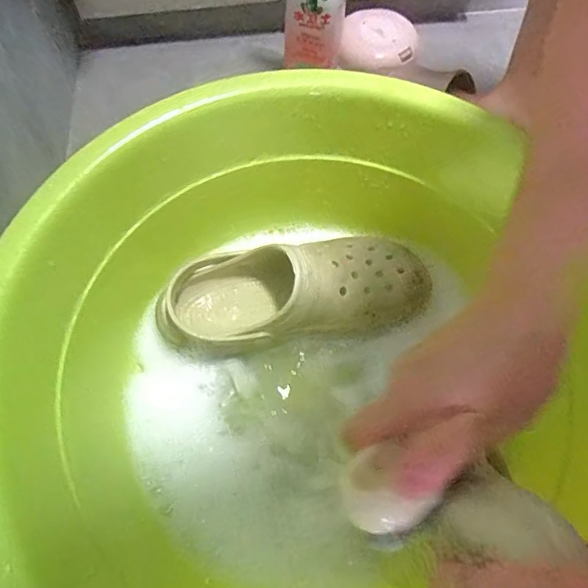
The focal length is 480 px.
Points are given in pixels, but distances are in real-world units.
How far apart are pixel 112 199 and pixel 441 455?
0.319 m

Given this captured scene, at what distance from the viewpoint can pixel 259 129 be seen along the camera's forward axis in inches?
17.22

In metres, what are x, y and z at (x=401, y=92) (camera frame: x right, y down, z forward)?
(0.092, -0.172, 0.412)

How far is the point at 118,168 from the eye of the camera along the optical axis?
0.391m

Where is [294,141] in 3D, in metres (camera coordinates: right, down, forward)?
(0.000, -0.143, 0.452)

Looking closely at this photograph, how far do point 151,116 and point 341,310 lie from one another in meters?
0.232

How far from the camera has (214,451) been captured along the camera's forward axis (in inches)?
16.72

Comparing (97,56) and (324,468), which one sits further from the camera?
(97,56)

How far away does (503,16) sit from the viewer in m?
0.728

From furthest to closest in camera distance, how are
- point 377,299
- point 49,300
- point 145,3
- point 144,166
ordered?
point 145,3 → point 377,299 → point 144,166 → point 49,300

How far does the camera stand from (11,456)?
0.299m

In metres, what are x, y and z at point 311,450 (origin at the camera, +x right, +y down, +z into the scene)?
(0.016, 0.138, 0.427)

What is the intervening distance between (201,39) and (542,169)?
0.592m

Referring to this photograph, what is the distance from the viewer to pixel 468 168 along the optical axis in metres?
0.422

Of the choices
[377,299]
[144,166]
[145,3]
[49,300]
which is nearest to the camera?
[49,300]

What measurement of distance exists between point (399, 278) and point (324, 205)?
0.367 feet

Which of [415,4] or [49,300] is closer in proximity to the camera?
[49,300]

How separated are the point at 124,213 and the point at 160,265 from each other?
91 millimetres

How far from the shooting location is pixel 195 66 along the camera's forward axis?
0.707 metres

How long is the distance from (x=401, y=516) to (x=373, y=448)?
3.9 cm

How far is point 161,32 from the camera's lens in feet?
2.296

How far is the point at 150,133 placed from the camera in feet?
1.296

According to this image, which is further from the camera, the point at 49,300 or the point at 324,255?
the point at 324,255
